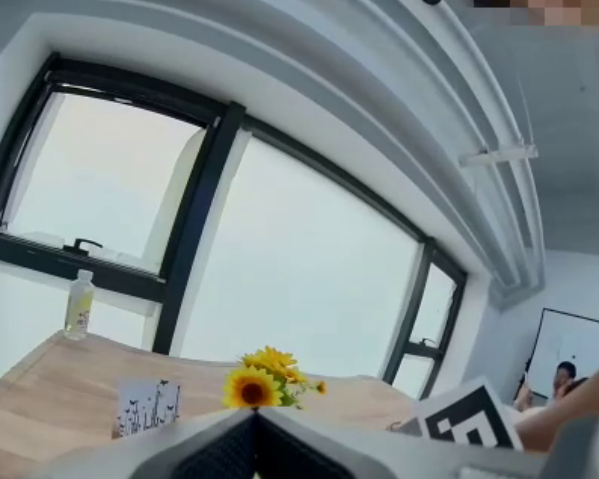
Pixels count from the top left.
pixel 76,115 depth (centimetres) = 68.1
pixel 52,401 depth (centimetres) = 17.0
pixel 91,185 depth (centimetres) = 72.2
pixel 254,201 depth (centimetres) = 108.6
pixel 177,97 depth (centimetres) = 87.0
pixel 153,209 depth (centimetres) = 86.1
